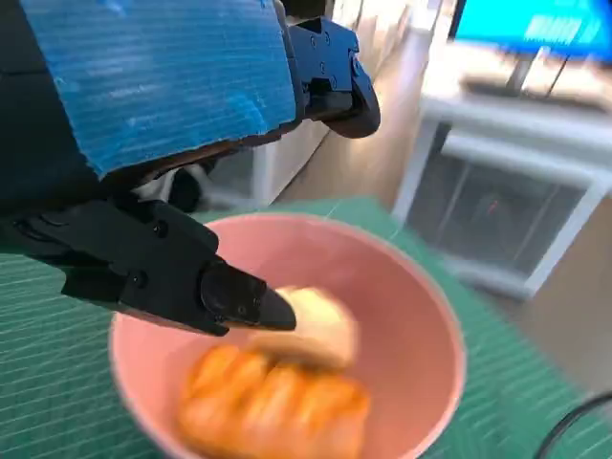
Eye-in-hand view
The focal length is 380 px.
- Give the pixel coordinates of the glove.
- Not visible.
- What is the distance between the camera and the point at (61,373)?
- 26.0 cm.
